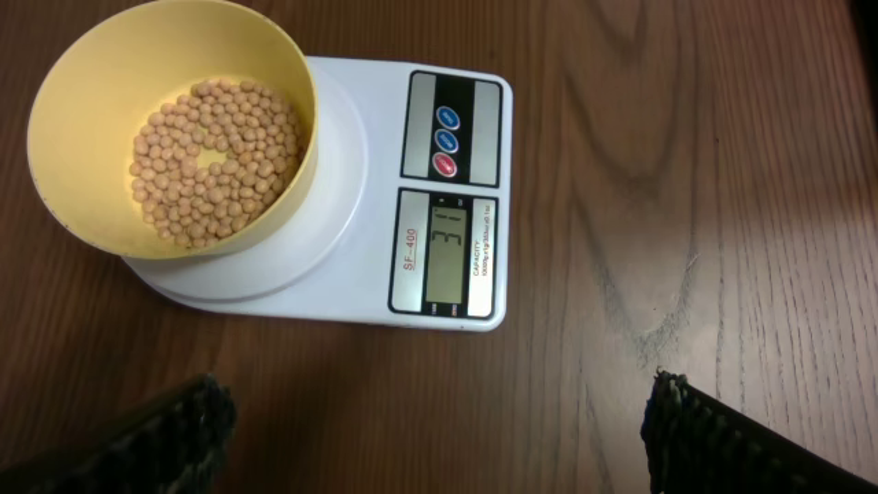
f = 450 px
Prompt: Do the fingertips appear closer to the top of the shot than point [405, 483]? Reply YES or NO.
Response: YES

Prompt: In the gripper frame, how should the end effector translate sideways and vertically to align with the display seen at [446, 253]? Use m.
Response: Right 0.003 m, down 0.036 m

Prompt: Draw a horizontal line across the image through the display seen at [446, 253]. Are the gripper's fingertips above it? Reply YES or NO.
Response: NO

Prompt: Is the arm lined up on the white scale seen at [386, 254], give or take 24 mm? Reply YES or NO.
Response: NO

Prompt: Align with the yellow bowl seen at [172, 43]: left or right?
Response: Left

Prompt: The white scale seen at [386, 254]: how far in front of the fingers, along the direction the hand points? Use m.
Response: 0.140 m

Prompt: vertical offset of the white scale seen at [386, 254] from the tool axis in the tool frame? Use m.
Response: Down 0.035 m

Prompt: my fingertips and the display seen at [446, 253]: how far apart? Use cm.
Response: 14.8 cm

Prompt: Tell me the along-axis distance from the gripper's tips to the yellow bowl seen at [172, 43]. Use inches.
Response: 6.4 in

